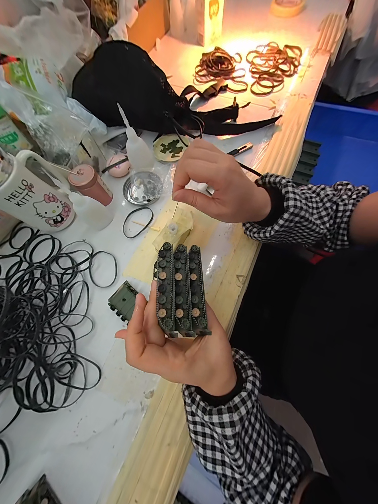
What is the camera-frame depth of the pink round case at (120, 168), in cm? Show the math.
Edges: (118, 153), (118, 178)
Real span parallel to the image plane ≈ 5.3 cm
Apparent span = 178 − 153 = 25 px
Focal length ≈ 160 px
Depth = focal length × real span / apparent span = 160 × 5.3 / 25 = 33.9 cm
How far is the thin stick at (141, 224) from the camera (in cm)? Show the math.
Edges: (131, 221), (159, 230)
Real span parallel to the image plane ≈ 5.6 cm
Apparent span = √((159 − 131)² + (230 − 221)²) = 29 px
Depth = focal length × real span / apparent span = 160 × 5.6 / 29 = 30.9 cm
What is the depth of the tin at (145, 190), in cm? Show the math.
Edges: (122, 188), (163, 188)
Real span parallel to the image plane ≈ 8.2 cm
Apparent span = 163 − 122 = 41 px
Depth = focal length × real span / apparent span = 160 × 8.2 / 41 = 32.0 cm
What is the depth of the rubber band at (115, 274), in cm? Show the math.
Edges: (103, 250), (103, 288)
Real span parallel to the image plane ≈ 6.7 cm
Apparent span = 288 − 250 = 38 px
Depth = focal length × real span / apparent span = 160 × 6.7 / 38 = 28.2 cm
